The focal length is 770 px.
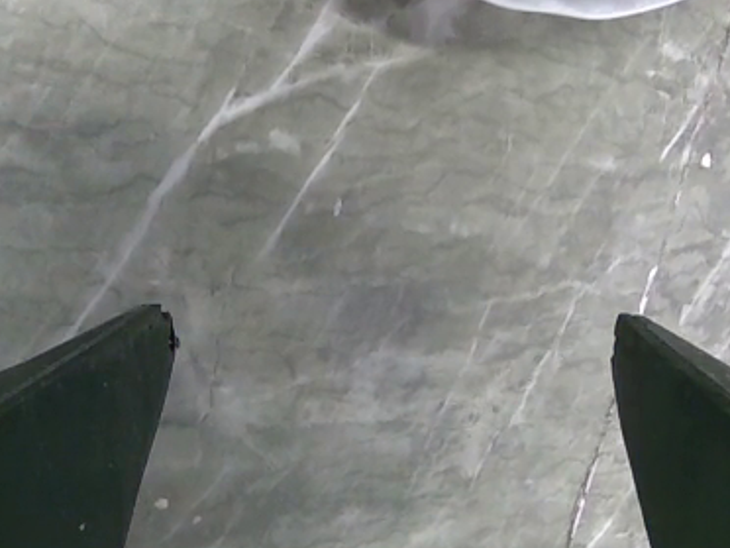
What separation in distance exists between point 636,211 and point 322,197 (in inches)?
4.55

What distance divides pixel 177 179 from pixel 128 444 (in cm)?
7.6

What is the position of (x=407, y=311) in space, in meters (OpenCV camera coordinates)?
(0.013, 0.011, 0.225)

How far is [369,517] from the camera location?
0.776ft

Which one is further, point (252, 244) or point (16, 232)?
point (252, 244)

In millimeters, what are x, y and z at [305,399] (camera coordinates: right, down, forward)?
(-16, 35, 218)

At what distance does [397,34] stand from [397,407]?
10.8 cm

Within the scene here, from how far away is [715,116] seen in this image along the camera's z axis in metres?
0.263

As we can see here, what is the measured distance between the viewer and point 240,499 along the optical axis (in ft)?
0.709

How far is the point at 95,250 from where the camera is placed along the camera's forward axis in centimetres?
18.4

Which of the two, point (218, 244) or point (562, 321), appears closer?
point (218, 244)

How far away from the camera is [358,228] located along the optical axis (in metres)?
0.212

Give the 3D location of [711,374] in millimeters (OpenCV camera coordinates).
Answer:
(49, 14, 106)

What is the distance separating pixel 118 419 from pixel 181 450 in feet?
0.265

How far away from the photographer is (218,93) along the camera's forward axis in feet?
0.616

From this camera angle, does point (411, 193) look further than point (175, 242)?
Yes

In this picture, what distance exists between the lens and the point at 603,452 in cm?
27.5

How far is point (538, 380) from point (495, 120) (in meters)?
0.088

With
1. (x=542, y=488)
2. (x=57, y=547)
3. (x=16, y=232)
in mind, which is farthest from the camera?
(x=542, y=488)

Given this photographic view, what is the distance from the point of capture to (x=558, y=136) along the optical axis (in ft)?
0.771

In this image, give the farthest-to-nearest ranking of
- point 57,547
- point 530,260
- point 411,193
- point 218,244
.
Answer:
point 530,260 > point 411,193 > point 218,244 > point 57,547

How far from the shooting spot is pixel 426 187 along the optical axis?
8.61 inches

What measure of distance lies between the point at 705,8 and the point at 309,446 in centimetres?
19.3
